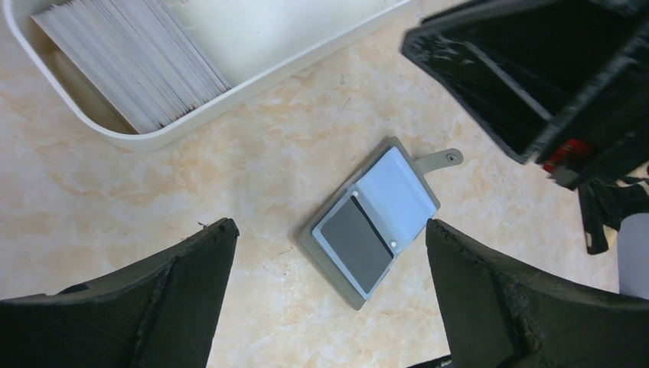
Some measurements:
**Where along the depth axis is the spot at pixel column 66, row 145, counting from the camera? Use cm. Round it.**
Roughly 23 cm from the viewpoint.

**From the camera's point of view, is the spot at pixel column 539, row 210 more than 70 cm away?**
nope

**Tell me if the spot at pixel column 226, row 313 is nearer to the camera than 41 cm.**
yep

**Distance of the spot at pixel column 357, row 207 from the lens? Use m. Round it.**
About 0.33 m.

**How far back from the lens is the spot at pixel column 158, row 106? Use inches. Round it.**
Its depth is about 8 in.

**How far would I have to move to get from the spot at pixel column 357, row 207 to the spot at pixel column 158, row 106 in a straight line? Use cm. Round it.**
roughly 20 cm

